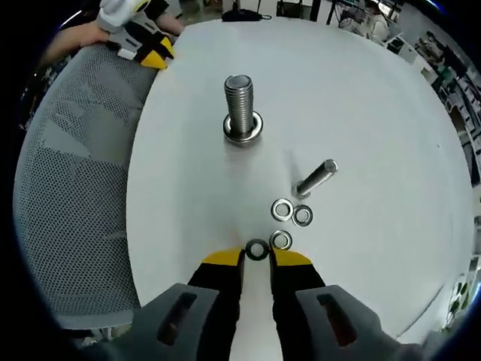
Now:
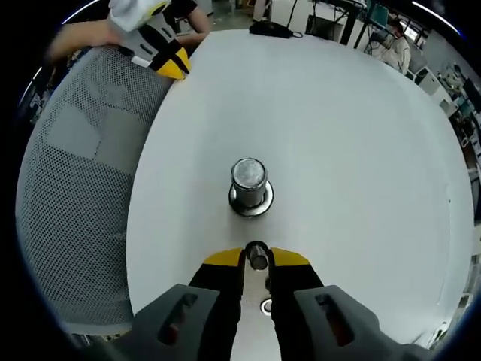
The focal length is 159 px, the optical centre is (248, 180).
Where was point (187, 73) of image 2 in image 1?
[172, 59]
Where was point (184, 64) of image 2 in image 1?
[169, 51]
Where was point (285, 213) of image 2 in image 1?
[275, 141]
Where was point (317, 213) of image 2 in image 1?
[306, 140]
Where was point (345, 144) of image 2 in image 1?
[319, 89]
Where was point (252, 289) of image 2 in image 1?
[258, 219]
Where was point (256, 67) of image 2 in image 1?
[232, 44]
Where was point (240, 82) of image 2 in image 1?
[220, 56]
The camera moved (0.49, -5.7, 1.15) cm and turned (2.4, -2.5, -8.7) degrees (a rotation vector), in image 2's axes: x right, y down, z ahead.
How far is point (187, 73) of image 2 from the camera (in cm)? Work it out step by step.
Same point in image 1: (172, 59)
Lens distortion: too large to triangulate
Estimated depth: about 21.0 cm
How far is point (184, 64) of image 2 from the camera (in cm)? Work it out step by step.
Same point in image 1: (169, 51)
Lens distortion: too large to triangulate
Estimated depth: about 19.2 cm
